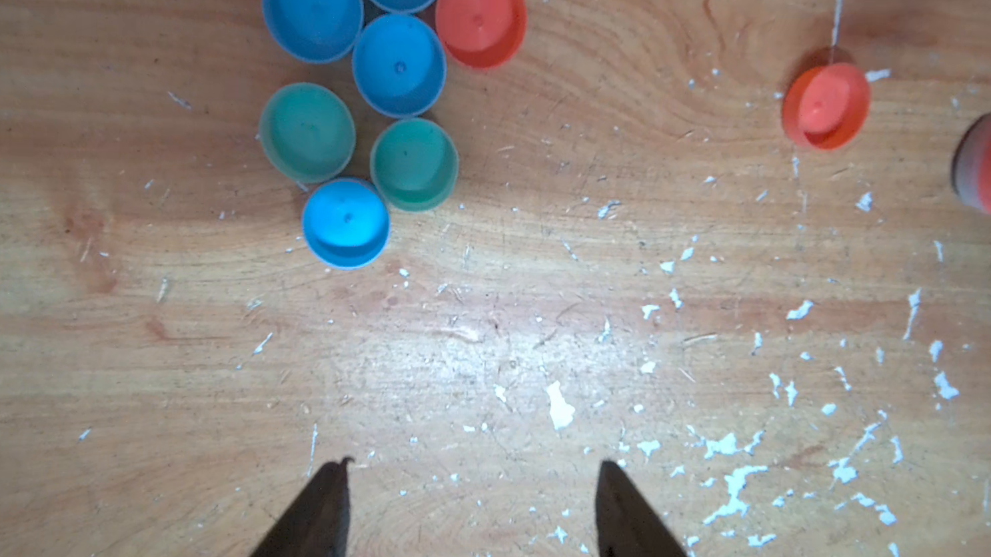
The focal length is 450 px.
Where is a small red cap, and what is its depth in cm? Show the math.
Pixel: (826, 102)
Edges: (785, 96), (868, 112)
Span in pixels = sqrt((868 - 785)**2 + (112 - 96)**2) = 85 px
Physical span ~ 2.9 cm
Distance from the camera = focal length * physical span / span in pixels = 450 * 2.9 / 85 = 15.4 cm
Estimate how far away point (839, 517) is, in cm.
21.0
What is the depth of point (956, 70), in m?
0.16
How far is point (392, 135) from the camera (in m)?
0.14
